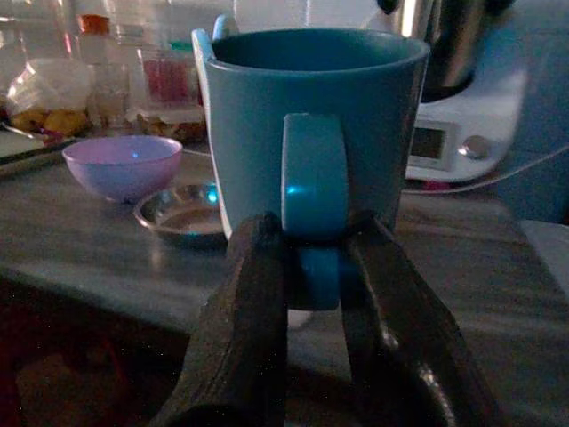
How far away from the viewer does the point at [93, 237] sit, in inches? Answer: 15.0
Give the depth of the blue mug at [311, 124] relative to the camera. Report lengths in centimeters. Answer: 9.2
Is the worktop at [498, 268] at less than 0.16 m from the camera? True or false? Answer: false
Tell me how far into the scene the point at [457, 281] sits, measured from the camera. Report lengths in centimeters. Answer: 34.5
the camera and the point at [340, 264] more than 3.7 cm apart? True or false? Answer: true
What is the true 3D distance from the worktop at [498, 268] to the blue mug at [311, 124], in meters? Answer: 0.357
